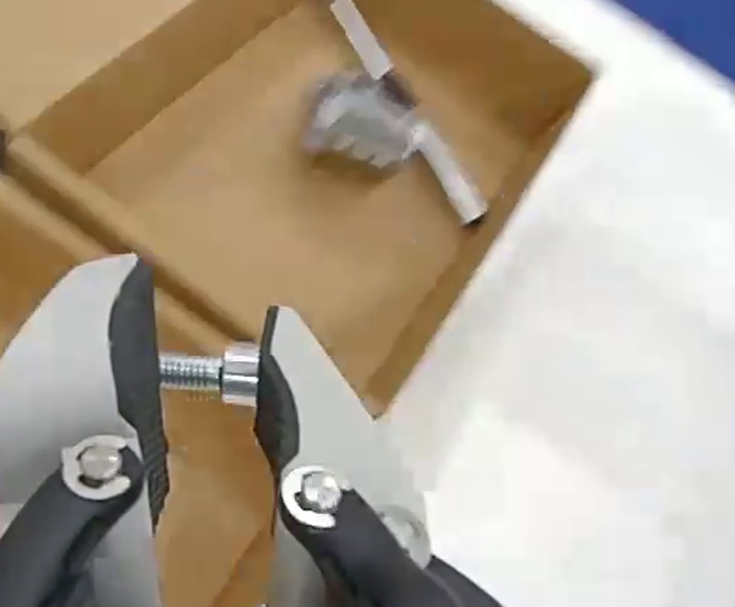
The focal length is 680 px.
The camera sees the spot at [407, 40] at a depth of 52.0cm.
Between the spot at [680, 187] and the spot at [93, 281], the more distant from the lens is the spot at [680, 187].
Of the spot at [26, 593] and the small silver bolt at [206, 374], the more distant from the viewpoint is the small silver bolt at [206, 374].
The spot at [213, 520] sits 30.6cm from the camera.
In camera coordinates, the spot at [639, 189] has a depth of 54.9cm.
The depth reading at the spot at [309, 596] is 8.8cm.
